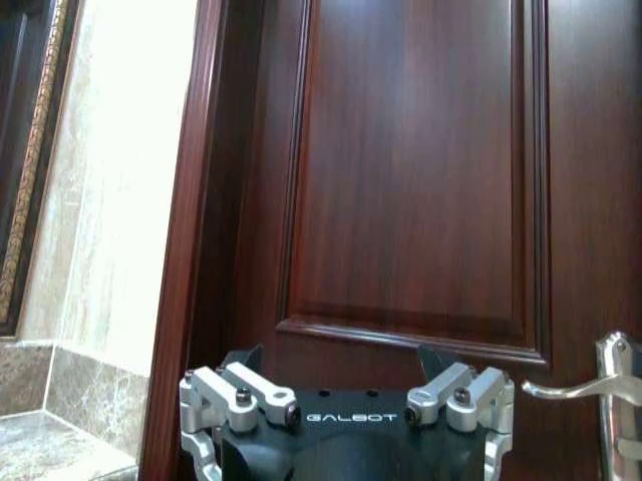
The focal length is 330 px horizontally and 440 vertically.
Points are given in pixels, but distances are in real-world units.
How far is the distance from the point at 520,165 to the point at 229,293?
55.3 centimetres

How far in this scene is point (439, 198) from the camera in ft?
1.721

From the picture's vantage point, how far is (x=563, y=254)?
433 mm

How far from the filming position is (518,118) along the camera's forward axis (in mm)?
489

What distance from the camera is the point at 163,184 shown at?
2.359 ft

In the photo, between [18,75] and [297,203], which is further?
[18,75]

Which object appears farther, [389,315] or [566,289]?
[389,315]

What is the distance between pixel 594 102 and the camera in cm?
44.4

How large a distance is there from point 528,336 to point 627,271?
12.5 cm

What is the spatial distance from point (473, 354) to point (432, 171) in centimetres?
22.4

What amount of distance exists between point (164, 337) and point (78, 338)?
0.336m

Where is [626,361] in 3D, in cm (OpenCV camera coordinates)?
(35.6, 10.3, 38.3)

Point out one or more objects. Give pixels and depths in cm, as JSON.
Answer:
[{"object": "metal handle", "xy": [602, 387], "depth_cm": 36.9}]

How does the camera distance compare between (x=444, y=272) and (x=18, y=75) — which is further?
(x=18, y=75)

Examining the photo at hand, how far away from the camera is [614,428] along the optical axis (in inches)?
14.79

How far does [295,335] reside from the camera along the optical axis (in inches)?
23.76

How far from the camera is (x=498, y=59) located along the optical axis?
51.8 cm

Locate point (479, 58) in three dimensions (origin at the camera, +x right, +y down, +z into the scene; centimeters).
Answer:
(25.5, -23.0, 53.2)
